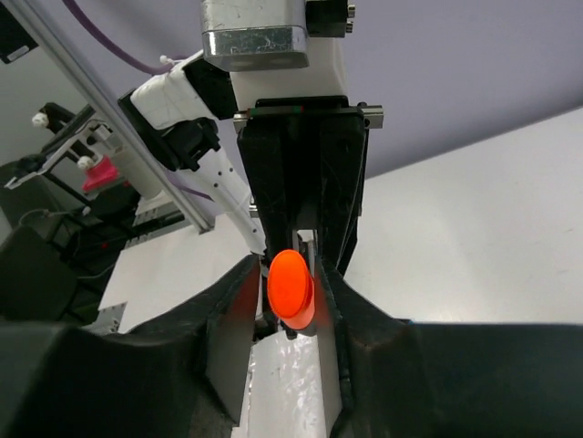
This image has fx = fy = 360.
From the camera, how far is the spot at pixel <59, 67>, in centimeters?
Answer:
around 66.8 cm
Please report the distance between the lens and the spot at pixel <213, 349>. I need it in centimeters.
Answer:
around 7.3 cm
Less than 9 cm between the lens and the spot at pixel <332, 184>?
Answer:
nope
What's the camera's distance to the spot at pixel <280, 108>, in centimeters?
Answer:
around 18.7 cm
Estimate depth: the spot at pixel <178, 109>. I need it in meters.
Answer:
around 0.417 m
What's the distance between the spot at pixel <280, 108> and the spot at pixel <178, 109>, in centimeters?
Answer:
around 27.3 cm
